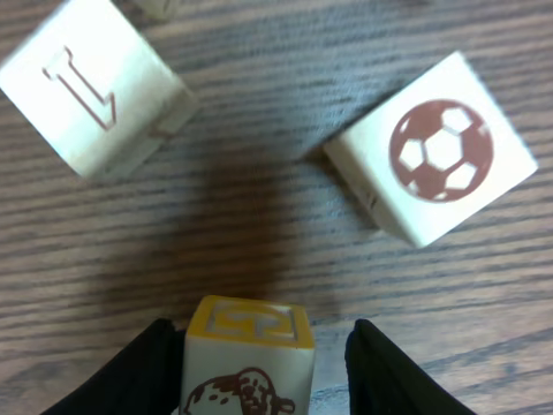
Question: How big is the sideways gap from the hand to the tan cube at 432,156, and which way? Use centimeters.
Answer: right by 3.8

Question: From the gripper's perspective, how far above or below its aim is the tan cube at 432,156? Use centimeters.
Answer: up by 4.8

Question: At what distance from the camera does the tan cube at 432,156 appear? Use centimeters. Number only.
Answer: 7.7

